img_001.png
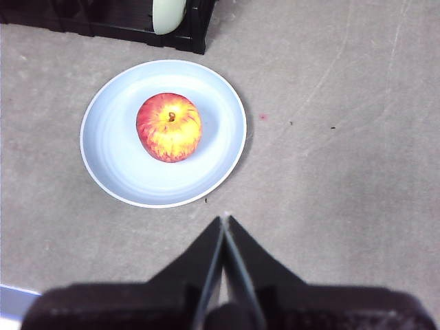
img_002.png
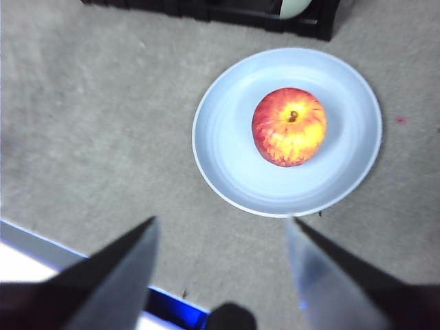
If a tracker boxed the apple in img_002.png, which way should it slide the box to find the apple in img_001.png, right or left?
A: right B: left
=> B
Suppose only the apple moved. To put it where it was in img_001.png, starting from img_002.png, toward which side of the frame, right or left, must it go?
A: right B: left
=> B
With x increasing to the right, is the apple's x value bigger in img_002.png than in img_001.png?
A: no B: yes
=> B
